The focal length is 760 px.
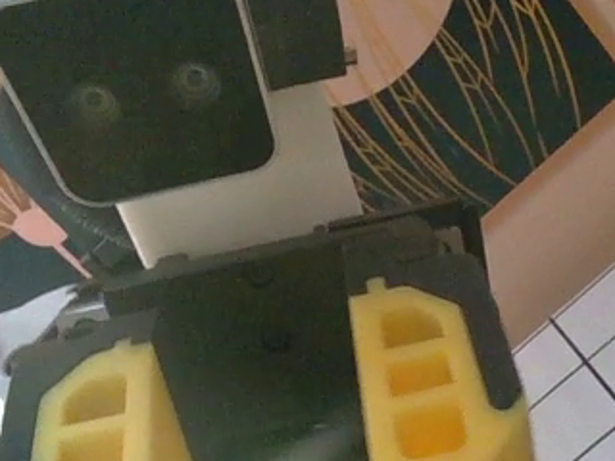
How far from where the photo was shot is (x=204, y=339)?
0.545ft

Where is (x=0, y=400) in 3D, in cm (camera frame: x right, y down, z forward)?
(-12.0, 6.7, 30.9)

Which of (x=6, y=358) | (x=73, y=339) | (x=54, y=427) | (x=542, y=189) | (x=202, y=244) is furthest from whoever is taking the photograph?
(x=542, y=189)

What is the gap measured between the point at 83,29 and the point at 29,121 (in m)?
0.02

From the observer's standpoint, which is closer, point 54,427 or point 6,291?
point 54,427

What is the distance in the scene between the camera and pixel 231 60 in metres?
0.14

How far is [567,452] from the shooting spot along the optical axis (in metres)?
0.57

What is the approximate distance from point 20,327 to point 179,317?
0.20 m

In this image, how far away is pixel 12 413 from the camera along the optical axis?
13.8 cm

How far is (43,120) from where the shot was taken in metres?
0.15

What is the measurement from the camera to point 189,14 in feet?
0.46

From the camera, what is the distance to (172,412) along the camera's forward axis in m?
0.15

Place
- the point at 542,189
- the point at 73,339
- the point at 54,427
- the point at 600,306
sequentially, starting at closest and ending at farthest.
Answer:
1. the point at 54,427
2. the point at 73,339
3. the point at 600,306
4. the point at 542,189

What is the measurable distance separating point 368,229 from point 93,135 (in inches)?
2.32

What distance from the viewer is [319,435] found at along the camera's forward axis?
172mm

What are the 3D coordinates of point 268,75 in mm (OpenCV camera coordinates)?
(-7, -29, 151)

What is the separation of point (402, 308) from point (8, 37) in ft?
0.27

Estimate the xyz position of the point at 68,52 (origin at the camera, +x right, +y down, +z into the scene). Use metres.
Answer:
(-0.041, -0.030, 0.141)

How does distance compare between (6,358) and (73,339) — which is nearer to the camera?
(73,339)

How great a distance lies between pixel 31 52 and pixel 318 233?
0.07 metres

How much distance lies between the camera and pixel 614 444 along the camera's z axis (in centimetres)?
53.2

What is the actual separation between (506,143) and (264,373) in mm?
639

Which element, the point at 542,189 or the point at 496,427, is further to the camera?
the point at 542,189
